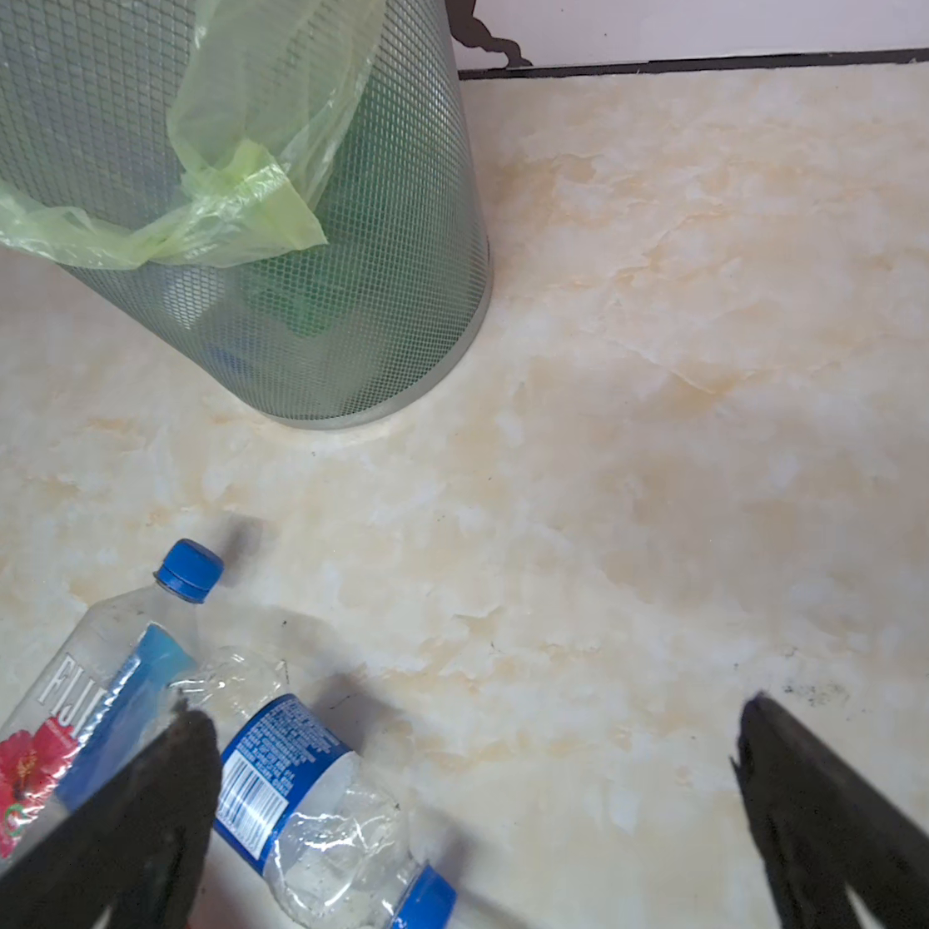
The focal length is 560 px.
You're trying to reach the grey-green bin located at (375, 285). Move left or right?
Left!
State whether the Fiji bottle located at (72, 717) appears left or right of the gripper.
Left, I think.
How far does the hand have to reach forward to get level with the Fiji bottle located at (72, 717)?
Estimated 4.8 inches.
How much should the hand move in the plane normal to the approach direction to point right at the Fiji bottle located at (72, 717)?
To center the Fiji bottle located at (72, 717) on the tool axis, the gripper moves 7.7 inches left and 6.3 inches down.
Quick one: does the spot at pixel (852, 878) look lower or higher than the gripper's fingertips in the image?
In the image, the spot at pixel (852, 878) appears lower than the gripper's fingertips.
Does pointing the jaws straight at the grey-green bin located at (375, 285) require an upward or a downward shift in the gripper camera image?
It has to go up to point at the grey-green bin located at (375, 285).
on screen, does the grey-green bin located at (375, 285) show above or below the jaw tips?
The grey-green bin located at (375, 285) appears above the jaw tips in the image.
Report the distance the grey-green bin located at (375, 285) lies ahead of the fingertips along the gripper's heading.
Close to 8.4 inches.
